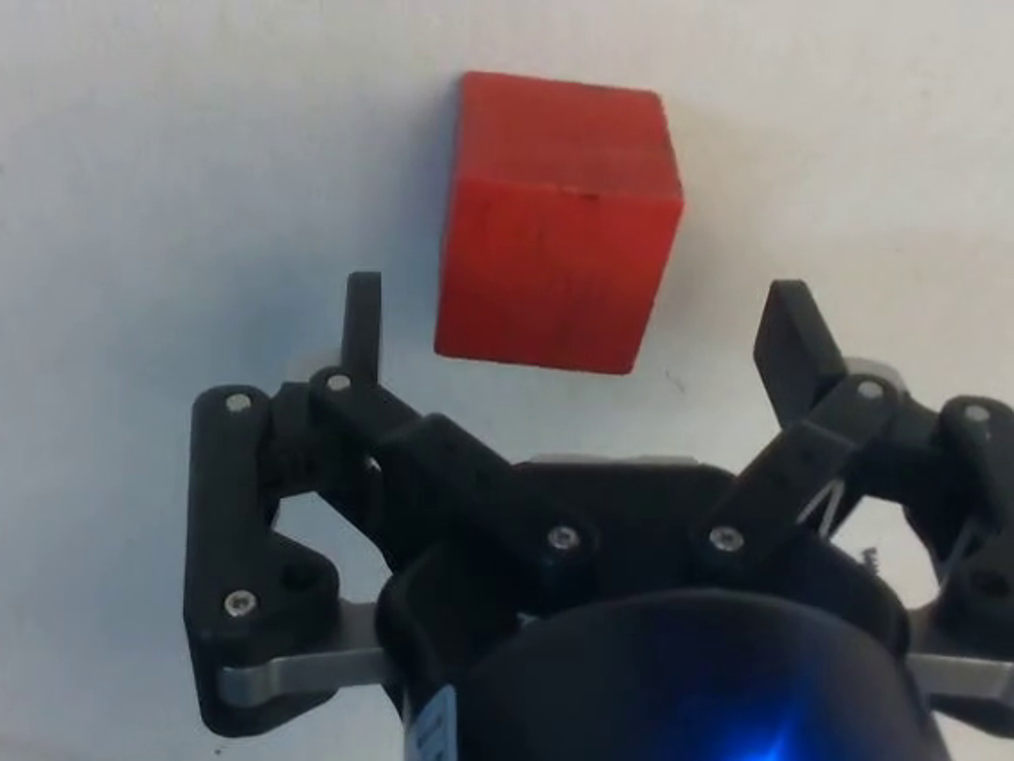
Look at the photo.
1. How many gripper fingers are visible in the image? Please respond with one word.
Two
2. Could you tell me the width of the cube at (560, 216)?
49 mm or so.
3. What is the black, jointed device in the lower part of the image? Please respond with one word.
Gripper
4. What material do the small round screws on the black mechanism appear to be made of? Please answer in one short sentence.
The screws appear to be made of metal.
